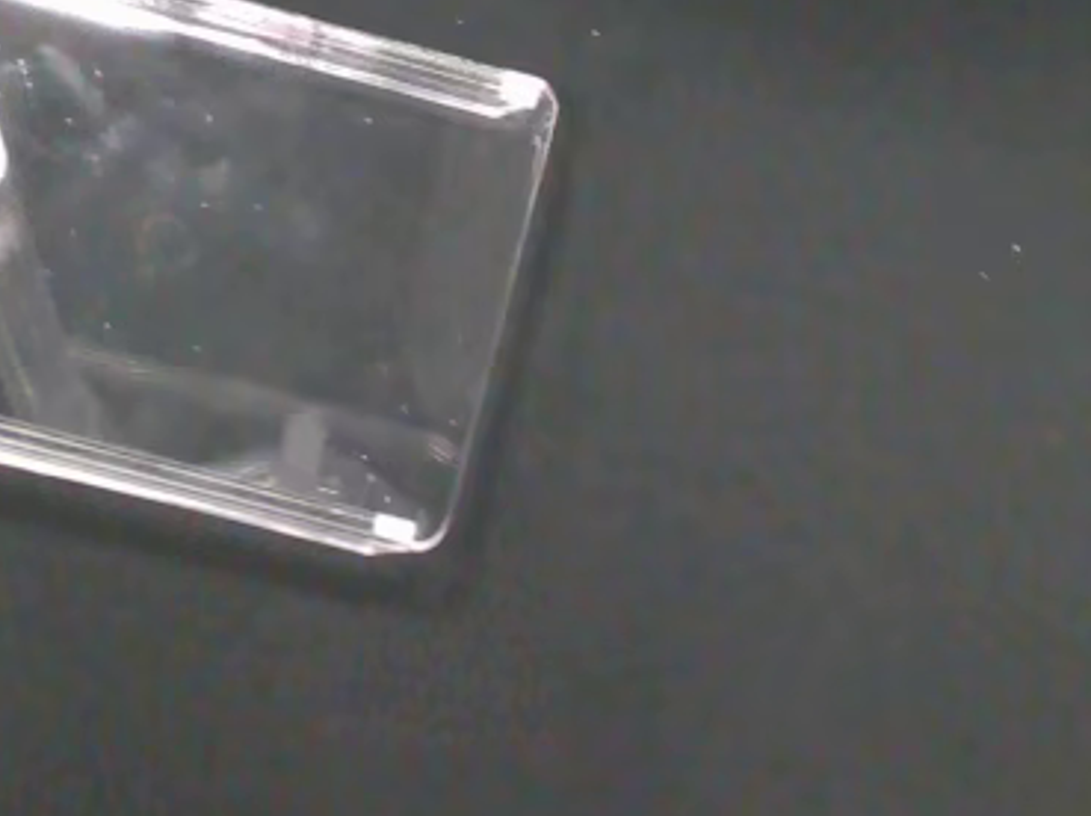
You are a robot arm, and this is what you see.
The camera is 302 millimetres above the table.
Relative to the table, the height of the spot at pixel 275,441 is 0 millimetres.
